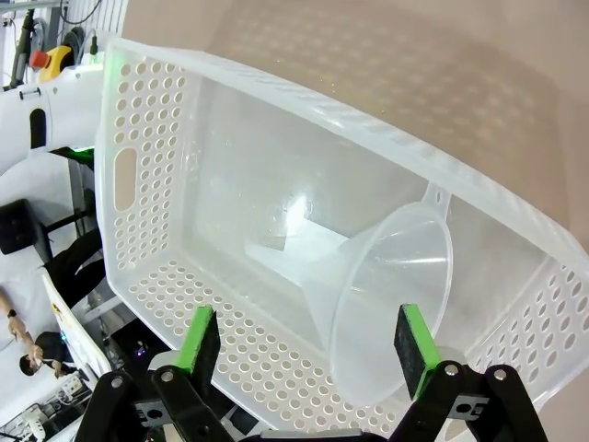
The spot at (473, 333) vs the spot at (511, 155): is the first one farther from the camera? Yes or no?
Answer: Yes.
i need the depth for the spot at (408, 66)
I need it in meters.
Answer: 0.153
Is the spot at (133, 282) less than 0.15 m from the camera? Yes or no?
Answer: No.
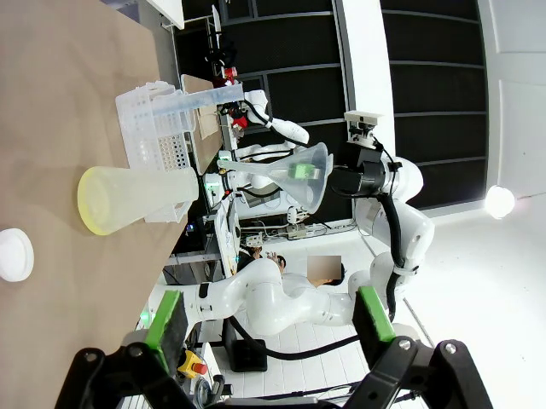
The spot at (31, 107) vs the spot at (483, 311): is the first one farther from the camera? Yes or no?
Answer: No.
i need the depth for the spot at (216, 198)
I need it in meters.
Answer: 2.006
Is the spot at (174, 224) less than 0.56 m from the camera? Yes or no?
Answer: No.
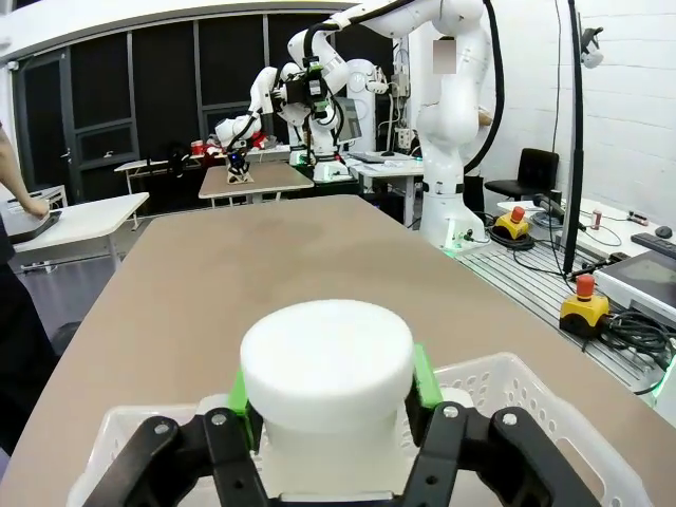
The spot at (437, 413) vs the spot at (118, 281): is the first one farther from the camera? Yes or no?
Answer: No.
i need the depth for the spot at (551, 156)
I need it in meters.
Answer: 2.758
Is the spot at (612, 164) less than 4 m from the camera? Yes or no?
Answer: Yes.
